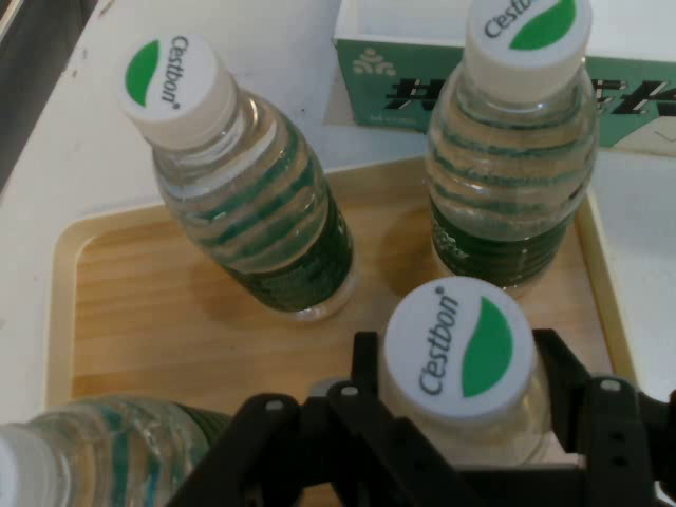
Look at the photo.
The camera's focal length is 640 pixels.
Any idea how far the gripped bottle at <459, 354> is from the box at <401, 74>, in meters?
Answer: 0.215 meters
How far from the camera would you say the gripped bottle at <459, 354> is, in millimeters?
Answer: 151 millimeters
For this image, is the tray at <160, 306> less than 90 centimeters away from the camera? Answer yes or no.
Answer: yes
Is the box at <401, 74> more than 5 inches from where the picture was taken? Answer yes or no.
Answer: yes
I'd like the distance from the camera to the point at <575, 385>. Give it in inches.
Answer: 5.8 inches
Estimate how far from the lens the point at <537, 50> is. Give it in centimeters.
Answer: 16.5 centimeters
